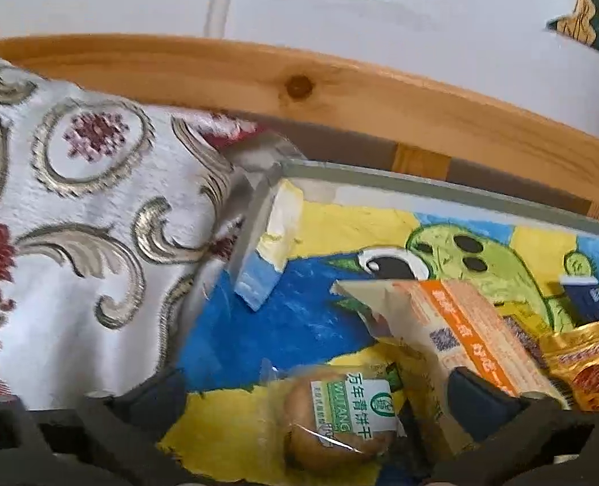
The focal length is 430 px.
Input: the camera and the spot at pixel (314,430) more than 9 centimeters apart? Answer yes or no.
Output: Yes
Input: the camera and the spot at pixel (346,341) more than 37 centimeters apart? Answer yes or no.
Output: No
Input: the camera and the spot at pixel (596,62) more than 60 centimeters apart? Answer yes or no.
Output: No
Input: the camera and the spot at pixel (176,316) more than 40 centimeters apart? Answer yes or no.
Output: No
